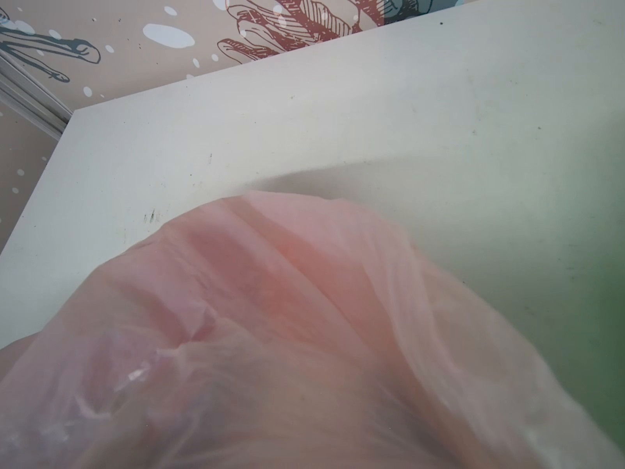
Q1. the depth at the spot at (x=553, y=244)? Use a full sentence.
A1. The spot at (x=553, y=244) appears at a camera distance of 7.4 inches.

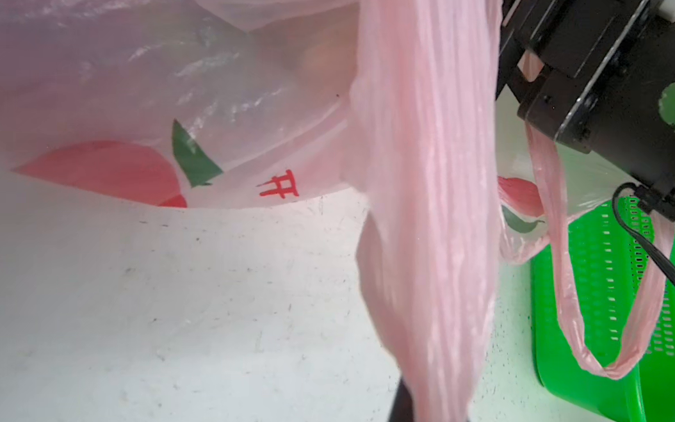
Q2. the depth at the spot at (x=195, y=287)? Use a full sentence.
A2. The spot at (x=195, y=287) appears at a camera distance of 7.8 inches.

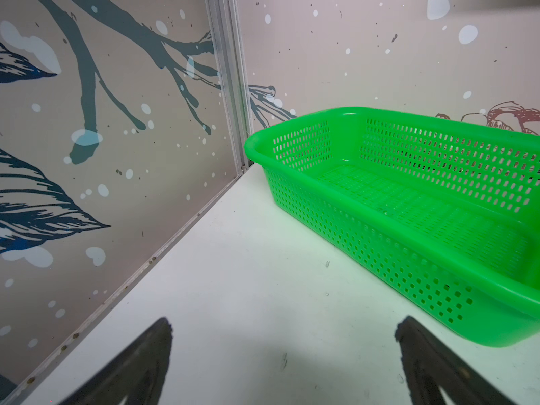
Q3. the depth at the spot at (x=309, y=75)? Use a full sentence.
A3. The spot at (x=309, y=75) appears at a camera distance of 17.1 inches.

